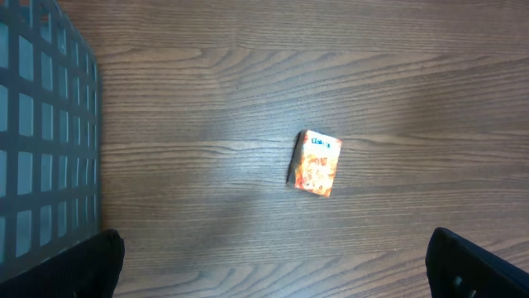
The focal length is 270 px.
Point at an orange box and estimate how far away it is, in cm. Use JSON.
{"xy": [316, 153], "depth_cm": 33.6}
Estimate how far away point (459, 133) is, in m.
0.400
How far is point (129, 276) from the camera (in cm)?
32.1
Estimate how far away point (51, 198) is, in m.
0.204
